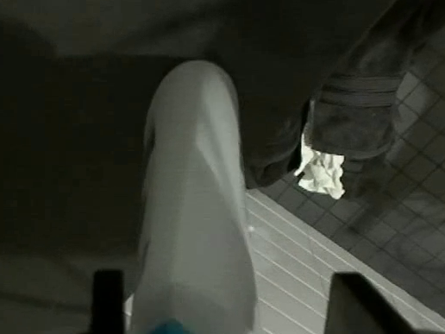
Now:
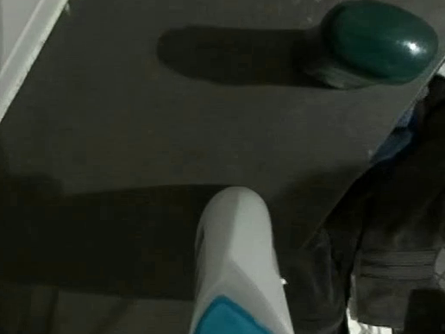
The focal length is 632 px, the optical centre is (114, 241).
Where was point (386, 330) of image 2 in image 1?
[339, 158]
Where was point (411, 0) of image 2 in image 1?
out of view
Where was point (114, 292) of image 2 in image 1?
[48, 178]
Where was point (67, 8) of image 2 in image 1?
out of view
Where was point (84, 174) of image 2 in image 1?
[8, 33]
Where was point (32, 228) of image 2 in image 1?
out of view
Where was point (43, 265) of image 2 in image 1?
out of view
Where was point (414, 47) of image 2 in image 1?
out of view
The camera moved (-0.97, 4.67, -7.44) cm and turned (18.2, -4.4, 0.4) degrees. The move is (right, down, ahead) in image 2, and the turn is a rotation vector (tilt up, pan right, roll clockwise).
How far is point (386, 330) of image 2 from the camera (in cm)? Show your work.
In image 1: (339, 158)
Lens distortion: small
With the camera's turn undone = (339, 158) rotated by (-18.2, 4.4, -0.4) degrees = (398, 359)
Shift in y = 359 - 330 = 29 px
Pixels from centre = 359 - 241 = 118 px
Depth = (focal length × move down - pixels from centre × move ahead) / shift = (632 × 4.67 - 118 × (-7.44)) / 29 = (2951.44 - (-877.92)) / 29 = 3829.36 / 29 = 132.0 cm
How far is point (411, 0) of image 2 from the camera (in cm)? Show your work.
In image 1: out of view, so can't triangulate
Estimated depth ≈ 36.8 cm
